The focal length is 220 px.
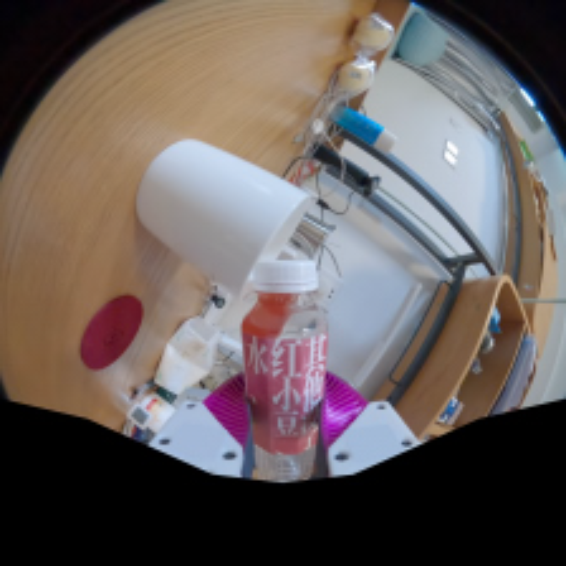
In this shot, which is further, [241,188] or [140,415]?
[140,415]

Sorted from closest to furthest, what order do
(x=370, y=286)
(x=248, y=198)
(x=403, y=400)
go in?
(x=248, y=198)
(x=403, y=400)
(x=370, y=286)

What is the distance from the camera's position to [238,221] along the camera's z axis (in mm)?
93

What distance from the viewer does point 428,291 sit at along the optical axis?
56.4 centimetres

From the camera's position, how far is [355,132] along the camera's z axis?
299 millimetres

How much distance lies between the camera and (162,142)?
93 millimetres

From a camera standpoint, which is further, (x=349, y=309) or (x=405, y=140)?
(x=405, y=140)

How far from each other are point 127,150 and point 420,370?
62.4cm

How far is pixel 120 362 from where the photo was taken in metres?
0.18

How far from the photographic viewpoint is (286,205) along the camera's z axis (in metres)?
0.10

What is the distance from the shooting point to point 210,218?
94mm

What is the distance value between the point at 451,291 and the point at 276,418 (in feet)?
1.85

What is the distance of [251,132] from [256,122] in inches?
0.45

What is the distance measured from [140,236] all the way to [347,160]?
1.259 ft

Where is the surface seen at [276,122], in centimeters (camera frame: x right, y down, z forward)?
(-0.8, -17.3, 19.3)

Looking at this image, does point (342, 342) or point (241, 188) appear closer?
point (241, 188)

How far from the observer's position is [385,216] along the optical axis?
56.5 centimetres

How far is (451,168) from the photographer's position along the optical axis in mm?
598

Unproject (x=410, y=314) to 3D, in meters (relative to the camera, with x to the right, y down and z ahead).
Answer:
(0.366, 0.093, 0.559)

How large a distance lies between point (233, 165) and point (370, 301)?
532 millimetres

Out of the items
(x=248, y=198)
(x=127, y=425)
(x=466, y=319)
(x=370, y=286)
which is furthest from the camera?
(x=370, y=286)

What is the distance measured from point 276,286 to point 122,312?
0.14m

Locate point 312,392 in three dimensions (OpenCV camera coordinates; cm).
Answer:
(1.5, 5.7, 10.4)
